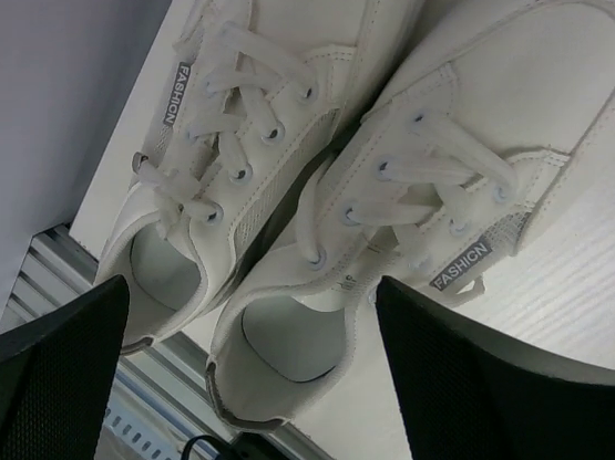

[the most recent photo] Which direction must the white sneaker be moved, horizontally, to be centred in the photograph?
left
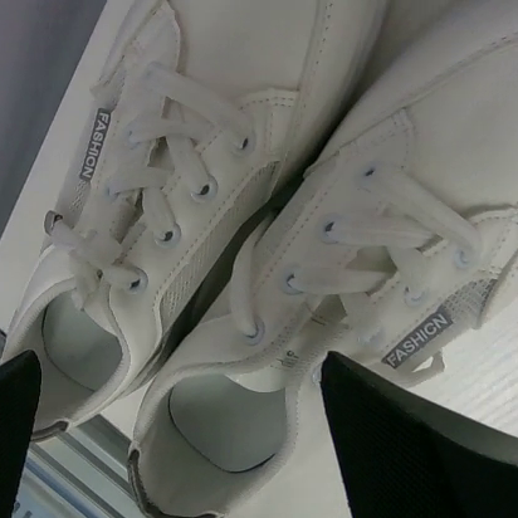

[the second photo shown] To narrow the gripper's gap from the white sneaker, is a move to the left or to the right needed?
right
